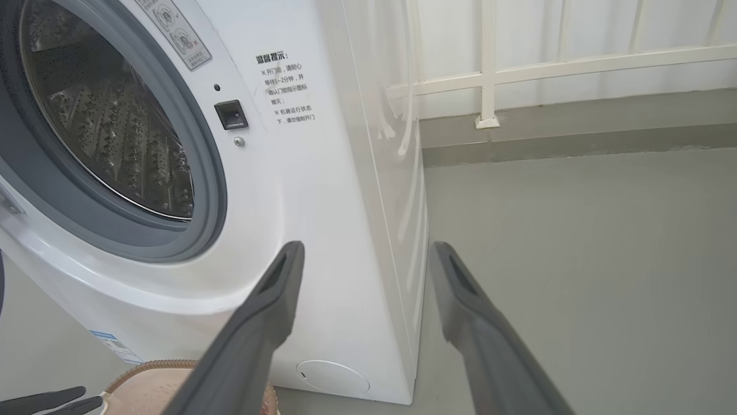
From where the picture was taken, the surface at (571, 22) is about 80 centimeters away.
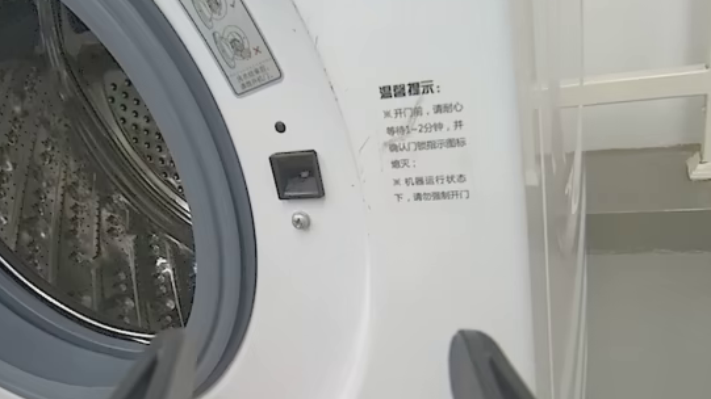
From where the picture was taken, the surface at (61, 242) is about 60 centimeters away.
